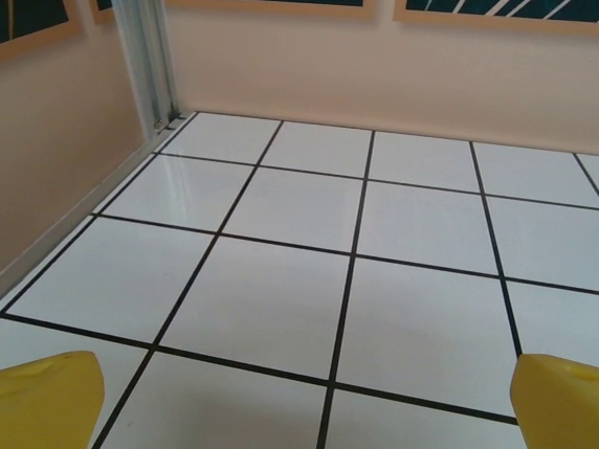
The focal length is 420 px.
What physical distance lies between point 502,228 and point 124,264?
0.908 feet

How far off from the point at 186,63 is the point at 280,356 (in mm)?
387

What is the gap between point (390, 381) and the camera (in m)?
0.215

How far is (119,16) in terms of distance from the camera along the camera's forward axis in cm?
42.4

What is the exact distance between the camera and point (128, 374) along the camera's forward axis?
0.706 feet

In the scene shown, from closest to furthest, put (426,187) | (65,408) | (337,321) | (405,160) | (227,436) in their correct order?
1. (65,408)
2. (227,436)
3. (337,321)
4. (426,187)
5. (405,160)

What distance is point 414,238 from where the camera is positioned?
0.999 ft

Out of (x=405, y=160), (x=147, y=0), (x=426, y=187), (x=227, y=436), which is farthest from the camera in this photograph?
(x=147, y=0)

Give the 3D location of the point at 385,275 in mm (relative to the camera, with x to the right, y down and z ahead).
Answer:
(57, 34, 274)

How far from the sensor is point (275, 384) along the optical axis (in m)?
0.212

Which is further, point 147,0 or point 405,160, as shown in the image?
point 147,0

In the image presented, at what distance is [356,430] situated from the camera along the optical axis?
0.638ft

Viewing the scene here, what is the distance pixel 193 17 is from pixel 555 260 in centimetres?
42.2

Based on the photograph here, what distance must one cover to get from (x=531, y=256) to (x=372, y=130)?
215mm

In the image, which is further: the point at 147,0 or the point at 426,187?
the point at 147,0

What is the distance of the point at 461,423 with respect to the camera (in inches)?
7.77

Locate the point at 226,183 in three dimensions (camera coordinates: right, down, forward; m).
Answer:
(-0.063, -0.035, 0.358)

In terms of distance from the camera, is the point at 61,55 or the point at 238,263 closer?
the point at 238,263

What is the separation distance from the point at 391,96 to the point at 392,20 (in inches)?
3.05

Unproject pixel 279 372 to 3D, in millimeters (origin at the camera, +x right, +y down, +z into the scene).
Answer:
(-11, 78, 218)

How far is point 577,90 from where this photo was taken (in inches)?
16.04

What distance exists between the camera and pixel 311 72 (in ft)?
1.502

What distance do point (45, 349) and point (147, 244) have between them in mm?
93
